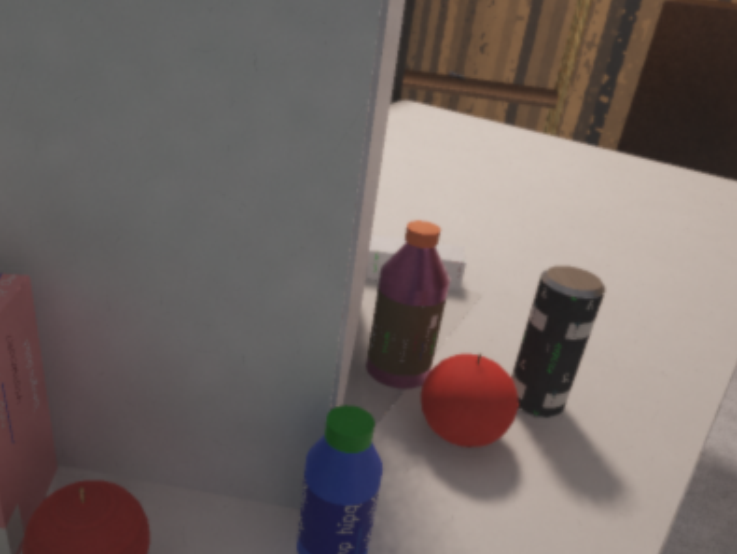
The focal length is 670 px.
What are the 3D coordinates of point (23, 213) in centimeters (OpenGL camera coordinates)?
(-21.2, 3.9, -39.8)

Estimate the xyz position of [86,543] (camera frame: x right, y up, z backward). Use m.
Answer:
(-0.160, -0.152, -0.364)

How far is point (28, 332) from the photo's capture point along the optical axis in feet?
1.366

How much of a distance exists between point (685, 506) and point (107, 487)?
4.562 ft

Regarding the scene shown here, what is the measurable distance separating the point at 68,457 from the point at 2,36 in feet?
0.987

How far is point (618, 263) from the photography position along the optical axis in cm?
96.9

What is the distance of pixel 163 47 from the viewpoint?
1.144 feet

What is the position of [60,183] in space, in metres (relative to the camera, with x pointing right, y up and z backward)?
(-0.182, 0.055, -0.387)

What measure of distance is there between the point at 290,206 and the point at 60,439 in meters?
0.264

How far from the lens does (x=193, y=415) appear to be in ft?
1.501

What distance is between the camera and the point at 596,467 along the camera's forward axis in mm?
581

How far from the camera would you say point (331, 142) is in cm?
36.5

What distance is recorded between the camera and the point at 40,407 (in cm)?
44.4

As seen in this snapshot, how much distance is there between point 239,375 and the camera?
439 millimetres

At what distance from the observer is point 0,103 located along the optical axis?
0.368 metres
